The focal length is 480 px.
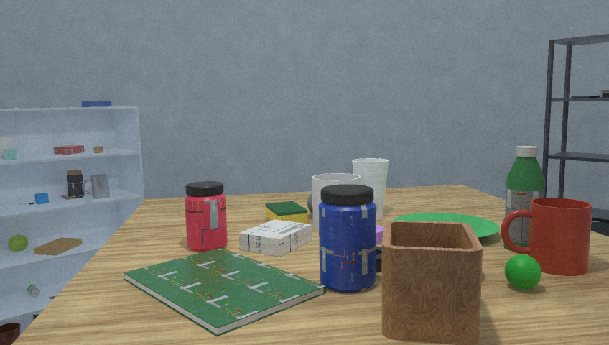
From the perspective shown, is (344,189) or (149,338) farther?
(344,189)

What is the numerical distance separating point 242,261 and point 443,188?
28.14 inches

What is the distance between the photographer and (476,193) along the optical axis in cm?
114.8

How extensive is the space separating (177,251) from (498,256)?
0.473 metres

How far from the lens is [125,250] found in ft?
2.460

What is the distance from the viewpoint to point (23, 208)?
72.45 inches

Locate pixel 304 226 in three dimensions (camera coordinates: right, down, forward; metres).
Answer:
(0.001, 0.085, 0.768)

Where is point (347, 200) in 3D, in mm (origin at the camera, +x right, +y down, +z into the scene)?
(48, 32, 548)

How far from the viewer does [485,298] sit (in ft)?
1.783

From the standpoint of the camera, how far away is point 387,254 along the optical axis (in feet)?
1.464

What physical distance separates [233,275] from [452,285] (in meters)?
0.280

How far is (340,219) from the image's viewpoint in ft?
1.804

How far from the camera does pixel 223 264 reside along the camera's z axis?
649 mm

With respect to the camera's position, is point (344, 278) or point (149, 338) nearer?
point (149, 338)

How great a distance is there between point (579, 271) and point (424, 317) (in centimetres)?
28.6

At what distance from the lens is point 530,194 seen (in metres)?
0.686

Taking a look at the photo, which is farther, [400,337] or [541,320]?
[541,320]
